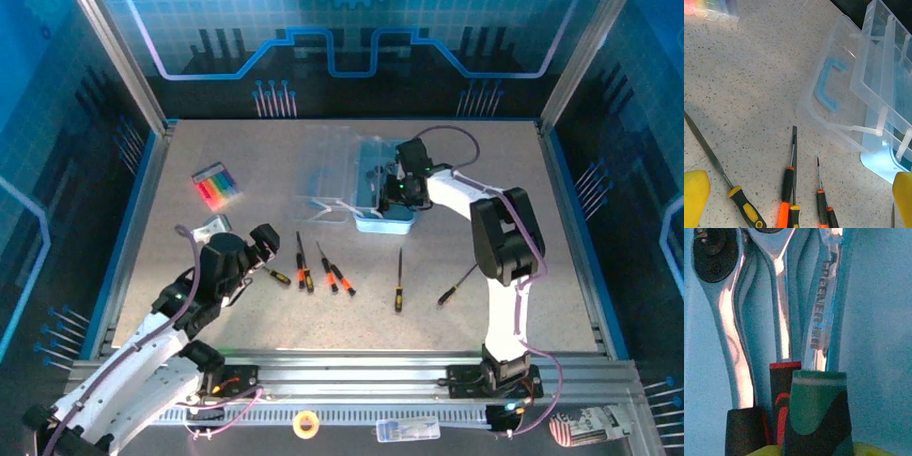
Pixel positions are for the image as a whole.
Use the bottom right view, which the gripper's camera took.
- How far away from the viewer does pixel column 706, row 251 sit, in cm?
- 12.1 centimeters
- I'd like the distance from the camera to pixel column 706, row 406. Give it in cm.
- 14.0 centimeters
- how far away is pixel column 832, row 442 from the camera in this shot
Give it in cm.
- 7.3 centimeters
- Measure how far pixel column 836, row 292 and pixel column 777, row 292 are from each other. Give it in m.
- 0.032 meters
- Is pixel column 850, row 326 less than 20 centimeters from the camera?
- yes
